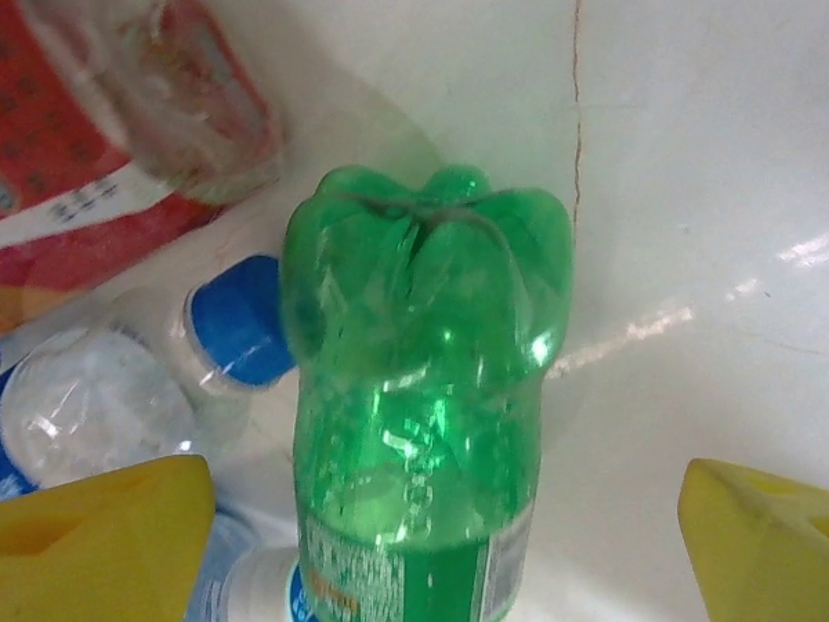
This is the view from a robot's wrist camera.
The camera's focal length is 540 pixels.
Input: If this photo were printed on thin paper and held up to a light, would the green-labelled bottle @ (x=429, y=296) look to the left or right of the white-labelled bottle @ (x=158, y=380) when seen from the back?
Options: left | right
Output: left
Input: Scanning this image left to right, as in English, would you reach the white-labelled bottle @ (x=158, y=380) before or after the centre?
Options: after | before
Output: before
